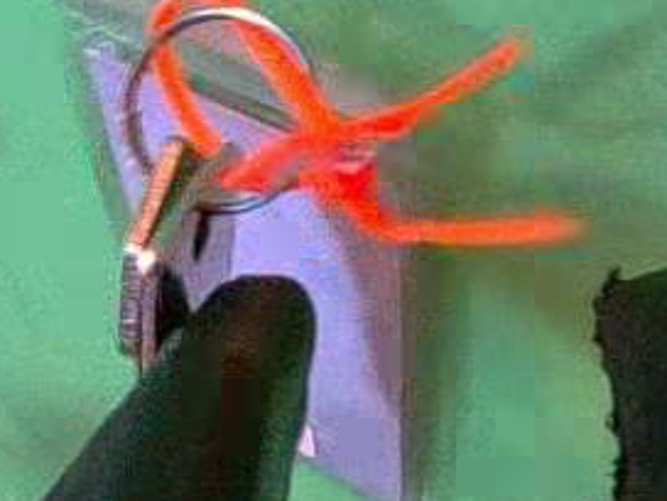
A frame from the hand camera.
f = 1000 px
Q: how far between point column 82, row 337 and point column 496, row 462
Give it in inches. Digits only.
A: 3.6
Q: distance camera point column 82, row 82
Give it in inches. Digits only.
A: 5.8
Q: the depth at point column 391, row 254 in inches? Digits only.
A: 5.2
